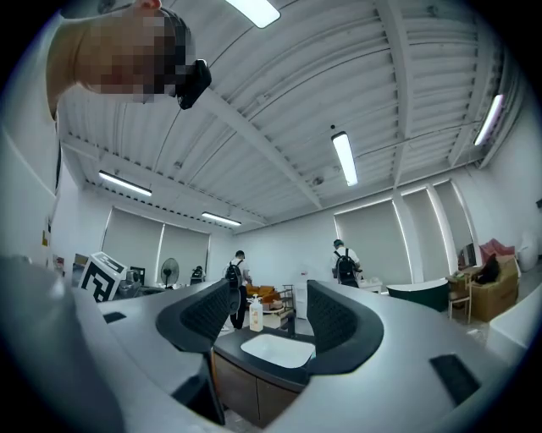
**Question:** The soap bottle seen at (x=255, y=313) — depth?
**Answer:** 2.8 feet

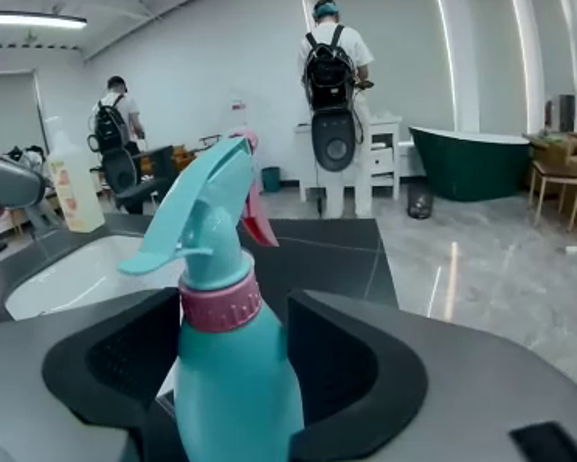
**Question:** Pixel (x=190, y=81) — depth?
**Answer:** 8.1 feet

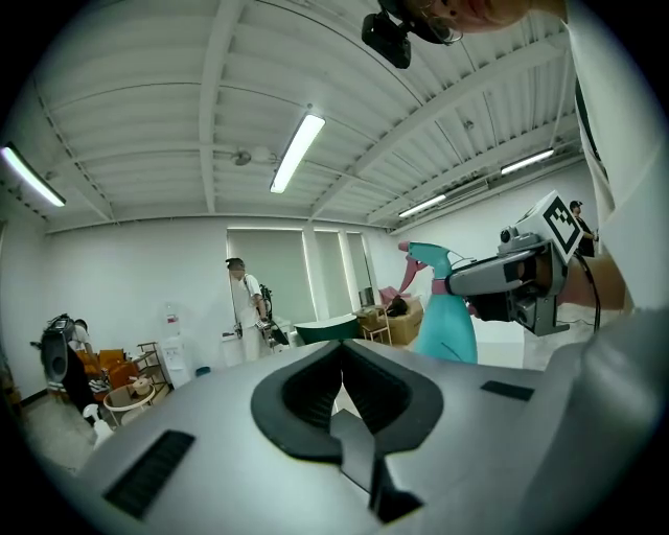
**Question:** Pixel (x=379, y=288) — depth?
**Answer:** 14.0 feet

